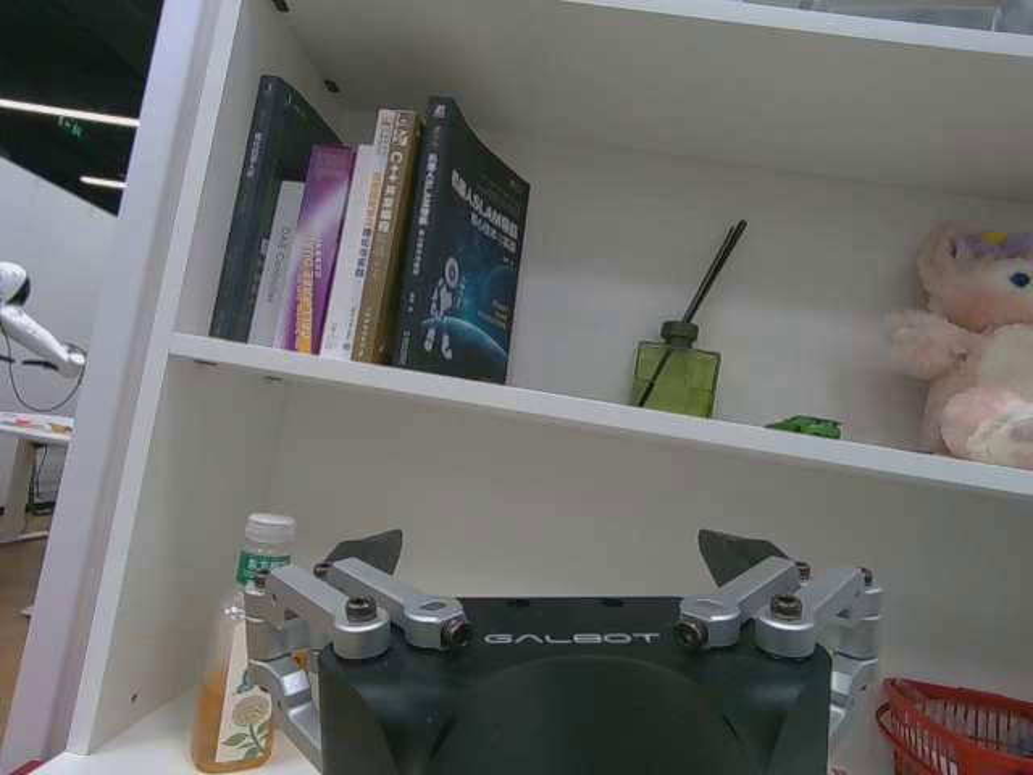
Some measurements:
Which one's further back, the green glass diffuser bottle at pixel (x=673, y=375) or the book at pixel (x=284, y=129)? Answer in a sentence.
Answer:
Of the green glass diffuser bottle at pixel (x=673, y=375) and the book at pixel (x=284, y=129), the one farther from the camera is the green glass diffuser bottle.
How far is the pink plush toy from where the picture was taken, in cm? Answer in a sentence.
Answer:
The picture puts the pink plush toy at a depth of 61.1 cm.
